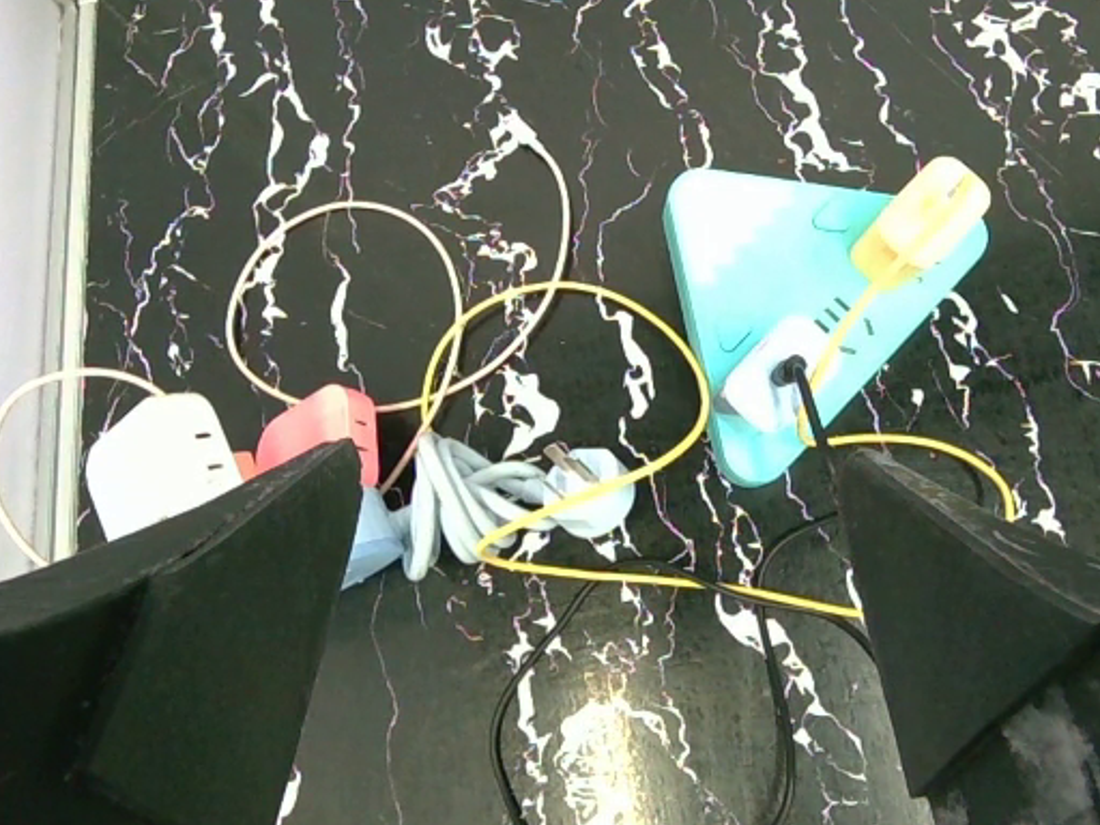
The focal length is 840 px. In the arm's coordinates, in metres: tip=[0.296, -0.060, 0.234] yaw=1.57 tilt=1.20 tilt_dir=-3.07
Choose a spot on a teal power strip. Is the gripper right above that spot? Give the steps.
Teal power strip: at (761, 248)
Spot straight below the gripper: (691, 566)
Offset right in the picture ≈ 0.035 m
Offset up in the picture ≈ 0.124 m
Picture right, in the arm's axes = (cos(yaw), sin(yaw)) = (cos(1.57), sin(1.57)) = (0.001, 1.000)
Picture up, in the arm's axes = (-sin(yaw), cos(yaw)) = (-1.000, 0.001)
Move = offset right · picture right + offset up · picture up = 0.035 · (0.001, 1.000) + 0.124 · (-1.000, 0.001) = (-0.124, 0.035) m
Goal = tip + move = (0.296, -0.060) + (-0.124, 0.035) = (0.172, -0.025) m
Distance to move = √((-0.124)² + 0.035²) = 0.129 m
Lined up (within 0.02 m)? 0.129 ≥ 0.02, so no
